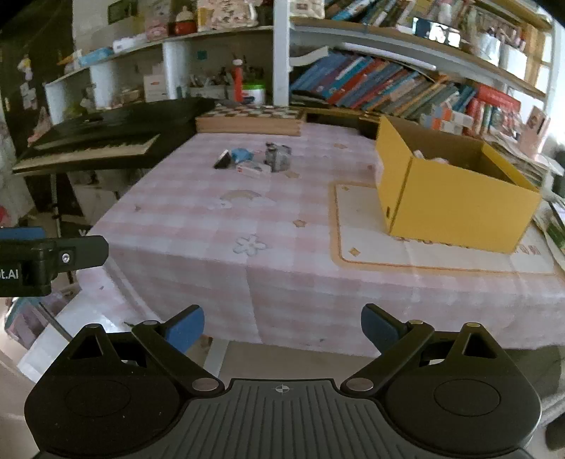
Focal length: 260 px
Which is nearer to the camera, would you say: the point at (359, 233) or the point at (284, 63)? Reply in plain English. Looking at the point at (359, 233) and the point at (284, 63), the camera sits closer to the point at (359, 233).
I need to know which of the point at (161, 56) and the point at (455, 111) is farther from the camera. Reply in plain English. When the point at (161, 56) and the point at (455, 111) are compared by camera distance, the farther is the point at (161, 56).
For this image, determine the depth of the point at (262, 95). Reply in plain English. From the viewpoint of this photo, the point at (262, 95) is 76.2 cm away.
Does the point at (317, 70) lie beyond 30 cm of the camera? yes
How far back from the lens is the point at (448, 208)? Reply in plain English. Along the camera's viewing axis, the point at (448, 208) is 29.1 cm out.
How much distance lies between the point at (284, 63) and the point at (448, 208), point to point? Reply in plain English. As the crow flies, the point at (284, 63) to the point at (448, 208) is 60.7 cm.
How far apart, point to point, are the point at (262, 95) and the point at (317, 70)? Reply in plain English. The 3D distance between the point at (262, 95) and the point at (317, 70) comes to 19.8 cm.
